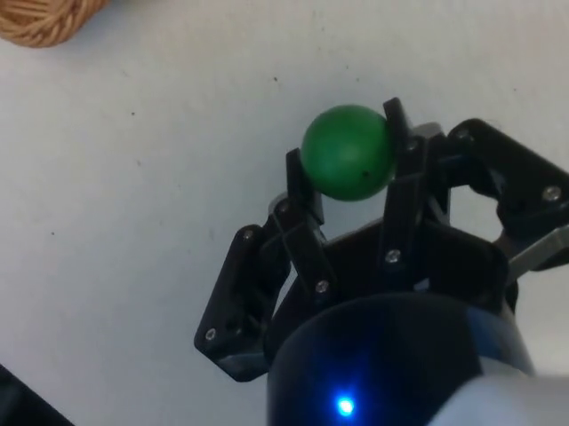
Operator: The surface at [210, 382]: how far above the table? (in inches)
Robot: 0.0
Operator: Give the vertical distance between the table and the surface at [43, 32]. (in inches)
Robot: 2.4
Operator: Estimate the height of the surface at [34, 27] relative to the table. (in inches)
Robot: 2.5
